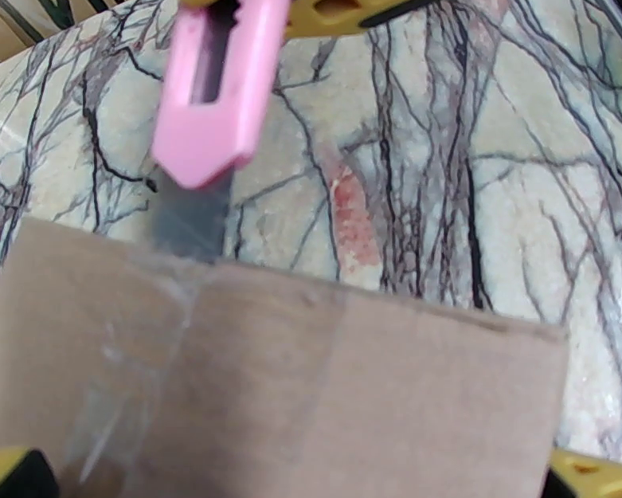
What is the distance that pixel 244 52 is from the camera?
0.334ft

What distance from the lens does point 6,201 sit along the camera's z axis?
39.6 cm

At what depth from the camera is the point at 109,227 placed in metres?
0.35

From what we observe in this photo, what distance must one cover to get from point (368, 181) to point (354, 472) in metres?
0.24

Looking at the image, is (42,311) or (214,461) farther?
(42,311)

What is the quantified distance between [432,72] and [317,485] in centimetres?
29.9

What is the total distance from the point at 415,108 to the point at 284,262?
12.4 cm

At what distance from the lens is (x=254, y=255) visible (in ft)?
1.00

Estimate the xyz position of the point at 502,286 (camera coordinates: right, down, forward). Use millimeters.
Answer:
(97, 19, 257)

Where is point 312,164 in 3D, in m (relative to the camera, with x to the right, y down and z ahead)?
(0.001, -0.051, 0.320)

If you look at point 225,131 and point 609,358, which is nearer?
point 225,131

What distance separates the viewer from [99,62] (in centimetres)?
43.6

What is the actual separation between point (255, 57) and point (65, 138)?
0.36m

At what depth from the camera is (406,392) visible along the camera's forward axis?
0.265ft

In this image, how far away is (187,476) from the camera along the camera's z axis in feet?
0.28

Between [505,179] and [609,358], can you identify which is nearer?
[609,358]

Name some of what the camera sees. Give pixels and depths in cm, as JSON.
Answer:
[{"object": "pink box cutter", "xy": [210, 89], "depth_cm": 10.8}, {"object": "taped cardboard box", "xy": [266, 408], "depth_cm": 8.6}, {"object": "bench", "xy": [536, 191], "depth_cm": 27.1}]

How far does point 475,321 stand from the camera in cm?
8.2
